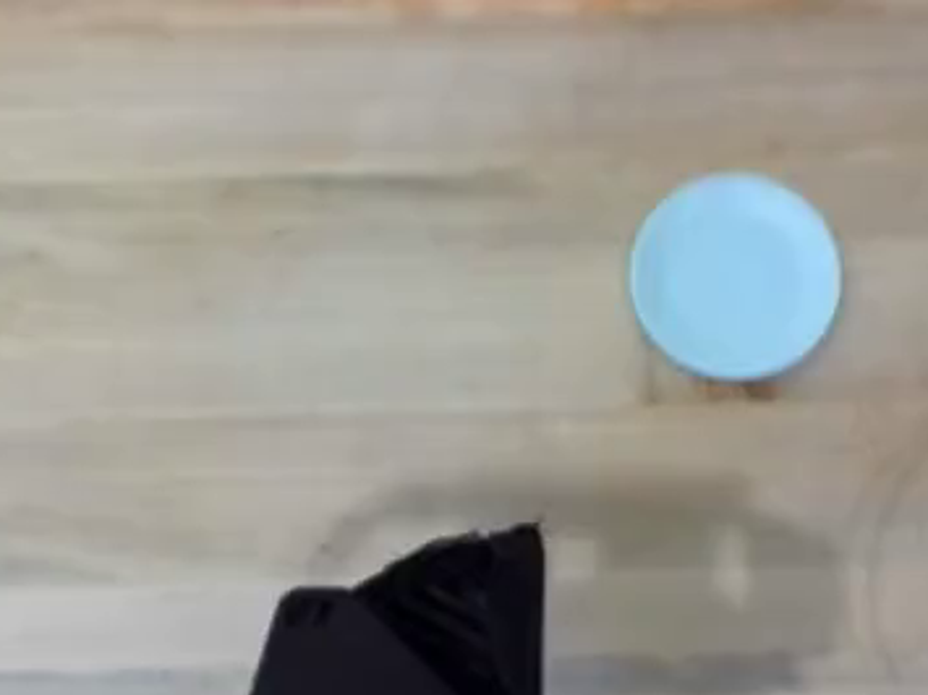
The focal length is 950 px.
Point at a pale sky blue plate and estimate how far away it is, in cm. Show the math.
Location: (735, 278)
Edge pixels: (631, 276), (840, 276)
Span in pixels = 840 - 631 = 209 px
Actual span ≈ 11.4 cm
Distance from the camera = focal length · actual span / span in pixels = 950 · 11.4 / 209 = 51.8 cm
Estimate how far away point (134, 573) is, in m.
0.521
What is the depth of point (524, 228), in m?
0.532
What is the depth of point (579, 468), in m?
0.521
